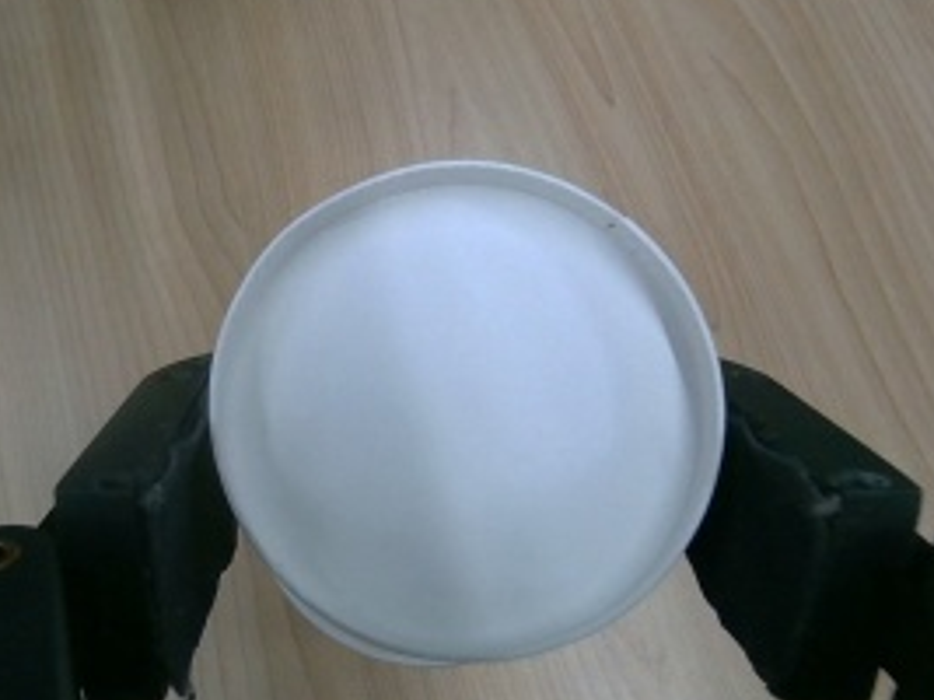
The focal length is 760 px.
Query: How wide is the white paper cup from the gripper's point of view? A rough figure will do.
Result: 5 cm.
